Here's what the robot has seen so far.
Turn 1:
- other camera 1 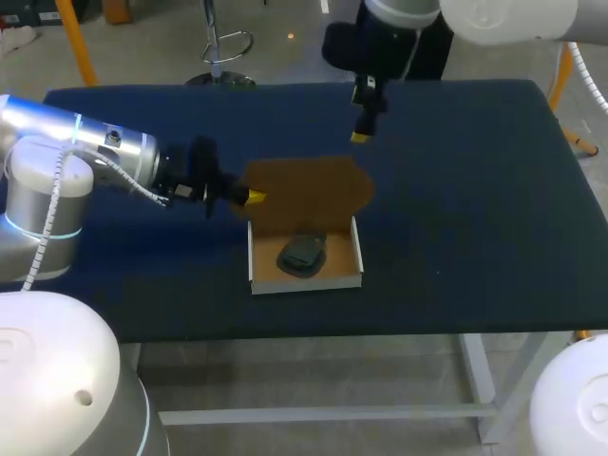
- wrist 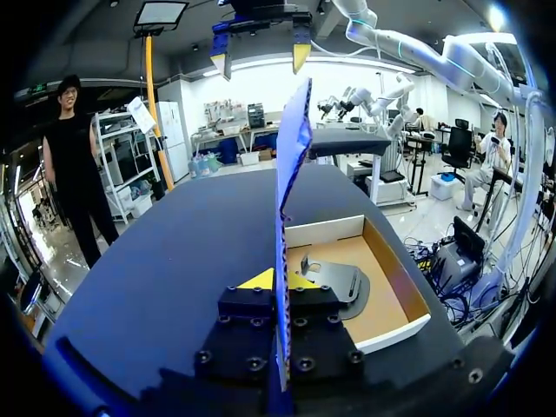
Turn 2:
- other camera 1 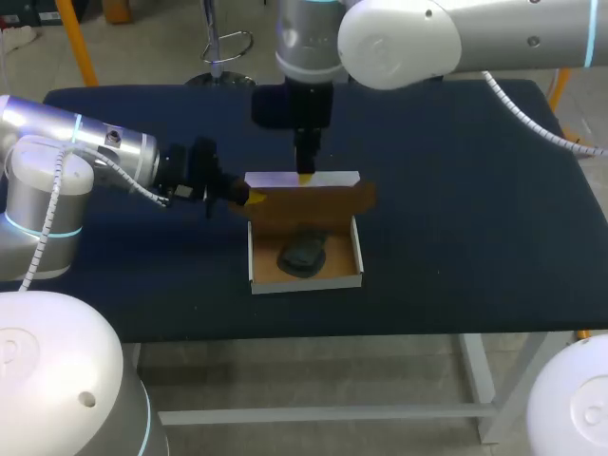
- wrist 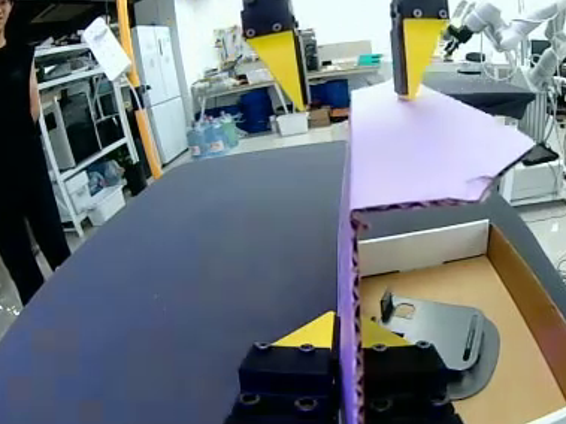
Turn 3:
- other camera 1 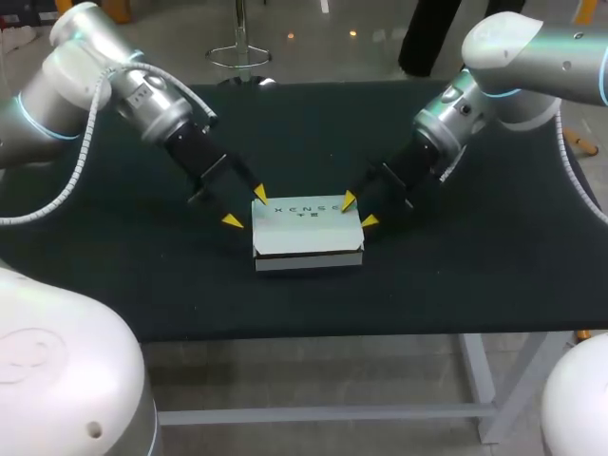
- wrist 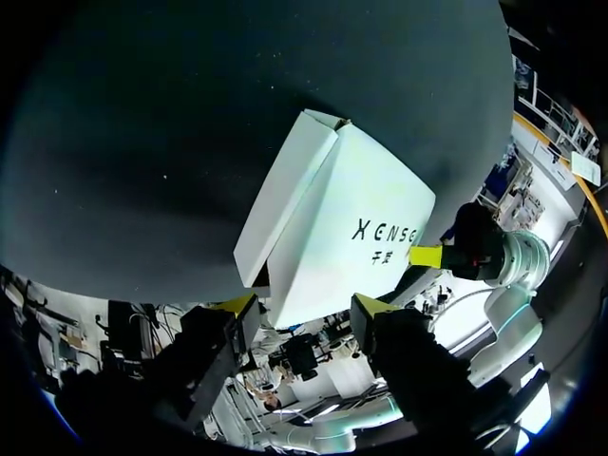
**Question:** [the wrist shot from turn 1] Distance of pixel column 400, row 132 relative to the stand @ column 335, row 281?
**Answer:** roughly 1.92 meters

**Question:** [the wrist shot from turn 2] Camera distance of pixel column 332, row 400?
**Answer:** 0.07 meters.

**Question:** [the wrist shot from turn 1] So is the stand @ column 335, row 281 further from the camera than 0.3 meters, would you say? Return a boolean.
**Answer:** false

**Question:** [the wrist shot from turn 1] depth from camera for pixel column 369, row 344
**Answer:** Roughly 0.09 meters from the viewpoint.

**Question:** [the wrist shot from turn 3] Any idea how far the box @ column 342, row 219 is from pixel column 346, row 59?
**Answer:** Just about 0.11 meters.

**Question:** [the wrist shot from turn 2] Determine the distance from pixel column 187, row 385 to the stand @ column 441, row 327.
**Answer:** Approximately 0.19 meters.

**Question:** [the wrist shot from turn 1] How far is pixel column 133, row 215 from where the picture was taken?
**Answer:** Looks like 2.25 meters.

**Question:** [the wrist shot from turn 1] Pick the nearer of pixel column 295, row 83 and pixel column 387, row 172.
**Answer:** Pixel column 387, row 172 is closer.

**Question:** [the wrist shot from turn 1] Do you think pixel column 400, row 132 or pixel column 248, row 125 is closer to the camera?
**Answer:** Closer: pixel column 400, row 132

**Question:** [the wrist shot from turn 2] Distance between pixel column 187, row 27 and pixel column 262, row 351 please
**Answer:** Somewhere around 5.32 meters.

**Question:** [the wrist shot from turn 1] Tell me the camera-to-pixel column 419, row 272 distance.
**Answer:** Depth: 0.19 meters.

